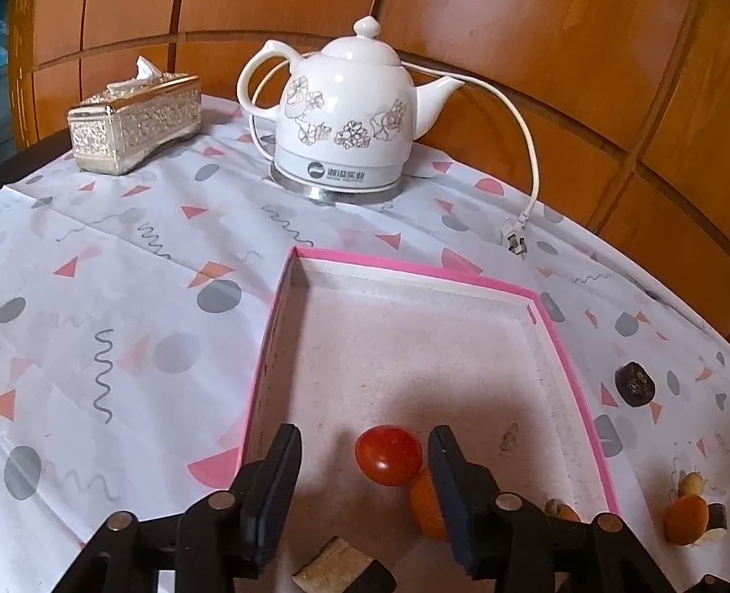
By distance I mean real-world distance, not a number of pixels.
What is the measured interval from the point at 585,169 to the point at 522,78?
147mm

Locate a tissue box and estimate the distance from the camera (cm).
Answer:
(136, 123), 32.2 cm

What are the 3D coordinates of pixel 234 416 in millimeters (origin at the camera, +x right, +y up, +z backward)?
(-67, -60, -163)

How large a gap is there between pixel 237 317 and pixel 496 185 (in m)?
0.352

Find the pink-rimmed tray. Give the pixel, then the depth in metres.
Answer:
(412, 274), 0.244 metres

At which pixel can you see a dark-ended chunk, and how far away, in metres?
(346, 580), 0.090 metres

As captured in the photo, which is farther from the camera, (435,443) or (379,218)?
(379,218)

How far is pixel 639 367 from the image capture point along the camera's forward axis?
245 millimetres

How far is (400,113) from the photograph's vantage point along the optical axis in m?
0.309

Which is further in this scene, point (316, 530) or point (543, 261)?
point (543, 261)

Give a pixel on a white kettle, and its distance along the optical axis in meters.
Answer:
[349, 123], 0.298 meters

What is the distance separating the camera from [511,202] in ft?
1.349

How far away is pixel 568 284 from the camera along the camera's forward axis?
0.332 metres

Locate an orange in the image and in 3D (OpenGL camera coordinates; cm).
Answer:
(427,505), at (2.5, -8.2, -12.1)

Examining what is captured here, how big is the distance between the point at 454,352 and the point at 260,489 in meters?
0.171

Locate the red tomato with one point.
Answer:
(388, 455)

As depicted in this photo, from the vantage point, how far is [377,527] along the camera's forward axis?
0.133 metres

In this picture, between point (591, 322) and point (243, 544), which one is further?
point (591, 322)

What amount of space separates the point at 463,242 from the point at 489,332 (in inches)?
3.99

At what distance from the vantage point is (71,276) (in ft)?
0.679

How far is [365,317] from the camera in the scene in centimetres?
23.0

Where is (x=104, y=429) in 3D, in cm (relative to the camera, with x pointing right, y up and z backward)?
(-13.5, -6.4, -13.5)

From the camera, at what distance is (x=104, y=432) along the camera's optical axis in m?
0.134
